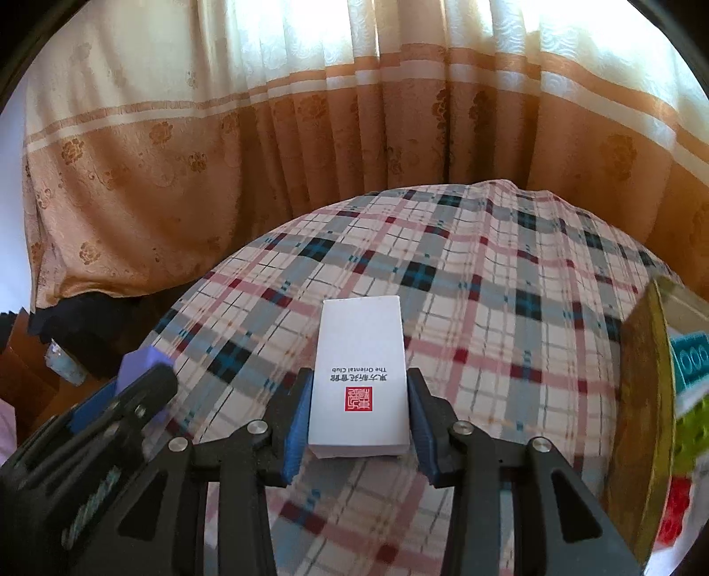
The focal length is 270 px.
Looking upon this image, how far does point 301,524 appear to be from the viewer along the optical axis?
0.300 ft

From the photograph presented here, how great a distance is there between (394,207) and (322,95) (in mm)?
544

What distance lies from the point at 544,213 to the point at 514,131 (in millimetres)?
196

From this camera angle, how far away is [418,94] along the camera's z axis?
0.343 m

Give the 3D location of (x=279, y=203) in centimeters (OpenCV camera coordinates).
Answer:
(-31.9, -42.0, 102.4)

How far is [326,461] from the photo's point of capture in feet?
0.368

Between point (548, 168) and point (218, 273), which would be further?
point (548, 168)

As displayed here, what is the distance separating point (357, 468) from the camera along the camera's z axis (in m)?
0.109

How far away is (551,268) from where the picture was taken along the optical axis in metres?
0.177

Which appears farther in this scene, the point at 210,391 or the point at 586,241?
the point at 586,241

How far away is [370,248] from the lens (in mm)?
206

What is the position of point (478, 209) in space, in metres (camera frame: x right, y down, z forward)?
(0.113, -0.091, 0.227)

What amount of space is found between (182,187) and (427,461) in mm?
1011

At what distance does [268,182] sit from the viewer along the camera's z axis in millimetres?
969

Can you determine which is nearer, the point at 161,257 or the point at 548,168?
the point at 548,168

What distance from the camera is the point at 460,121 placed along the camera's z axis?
0.361m

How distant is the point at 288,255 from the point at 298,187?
79.5 centimetres

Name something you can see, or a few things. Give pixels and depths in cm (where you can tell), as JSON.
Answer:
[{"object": "gold-coloured box", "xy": [638, 398]}, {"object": "purple block", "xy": [137, 361], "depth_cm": 11.2}, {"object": "white carton", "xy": [359, 346], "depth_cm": 12.1}]
